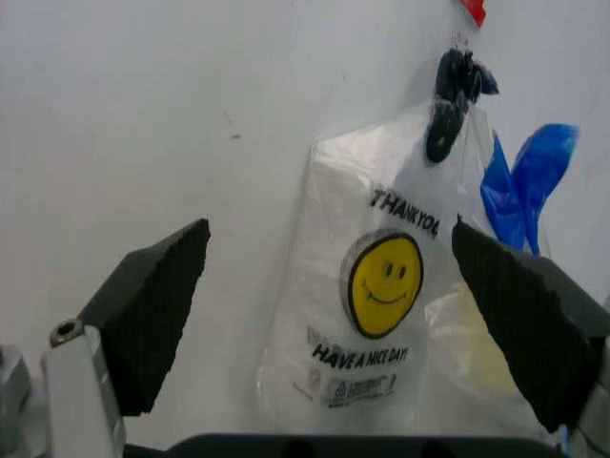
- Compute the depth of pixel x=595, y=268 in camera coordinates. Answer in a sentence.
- The distance between the camera and pixel x=595, y=268 comes out to 56.1 cm.
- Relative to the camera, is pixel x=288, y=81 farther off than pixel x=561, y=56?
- No.
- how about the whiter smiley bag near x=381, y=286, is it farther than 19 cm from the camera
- Yes.
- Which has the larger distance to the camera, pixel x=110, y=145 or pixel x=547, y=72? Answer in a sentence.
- In this photo, of pixel x=110, y=145 and pixel x=547, y=72, the more distant one is pixel x=547, y=72.
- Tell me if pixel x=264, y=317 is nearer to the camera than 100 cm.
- Yes.
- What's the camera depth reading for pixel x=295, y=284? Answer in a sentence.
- The distance from the camera to pixel x=295, y=284 is 40.7 cm.
